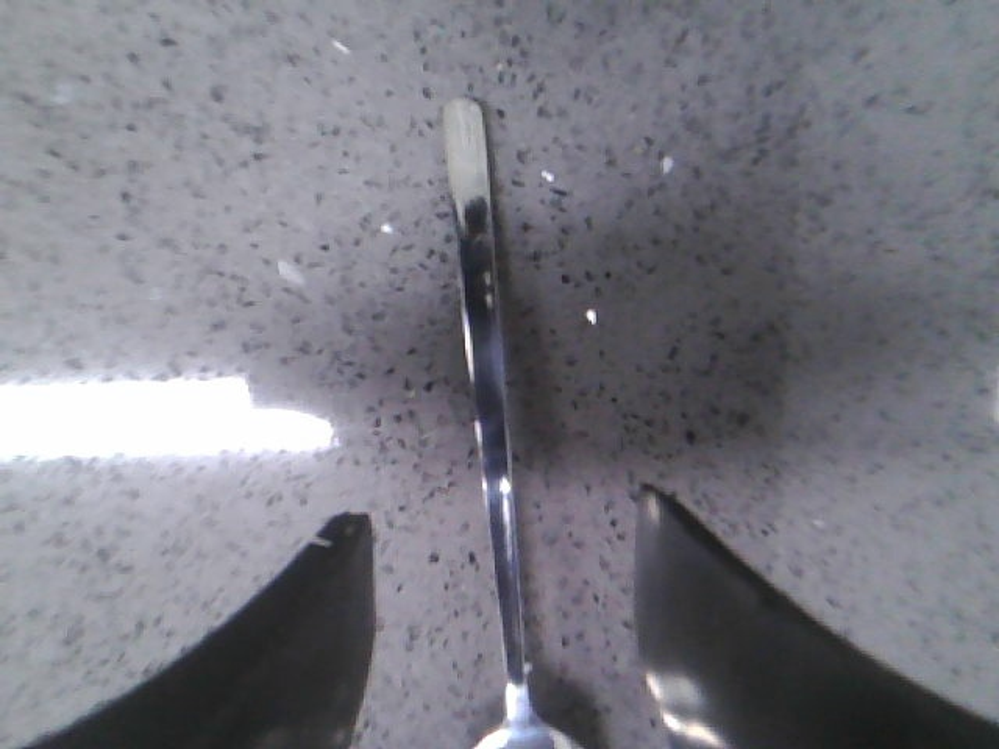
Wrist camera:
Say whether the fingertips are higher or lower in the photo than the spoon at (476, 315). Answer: Lower.
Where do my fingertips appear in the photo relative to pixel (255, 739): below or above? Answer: Above.
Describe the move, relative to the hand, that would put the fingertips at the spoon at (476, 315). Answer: Left 0.7cm, up 1.9cm and forward 6.6cm.
